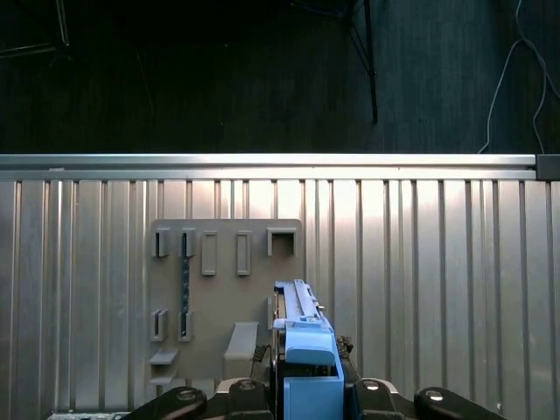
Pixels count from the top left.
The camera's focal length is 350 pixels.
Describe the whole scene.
A ribbed silver metal surface fills the lower part of the view, with a grey slotted plate lying on it and a black and light blue gripper at the bottom. Beyond the metal edge is a dark floor with thin legs or poles and a pale cable at the right.

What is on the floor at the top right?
A pale, thin cable

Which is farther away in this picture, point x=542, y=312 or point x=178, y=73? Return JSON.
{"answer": "point x=178, y=73"}

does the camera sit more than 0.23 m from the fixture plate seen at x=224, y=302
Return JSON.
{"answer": true}

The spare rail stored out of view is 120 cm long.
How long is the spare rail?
120 cm

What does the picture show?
A robot gripper with light blue parts is over a ribbed metal work surface, next to a grey plate with raised slots.

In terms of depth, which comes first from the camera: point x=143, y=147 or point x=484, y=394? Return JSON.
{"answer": "point x=484, y=394"}

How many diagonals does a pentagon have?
A pentagon has five diagonals.

